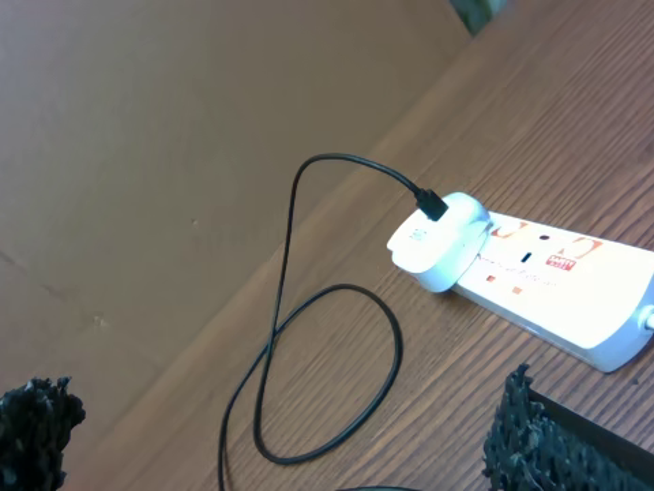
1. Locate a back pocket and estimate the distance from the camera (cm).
The camera can't see the back pocket from here.
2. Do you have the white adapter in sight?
yep
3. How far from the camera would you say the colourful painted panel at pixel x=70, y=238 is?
This image doesn't seem to have a colourful painted panel in it.
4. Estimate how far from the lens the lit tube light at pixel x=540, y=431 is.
The camera can't see the lit tube light from here.
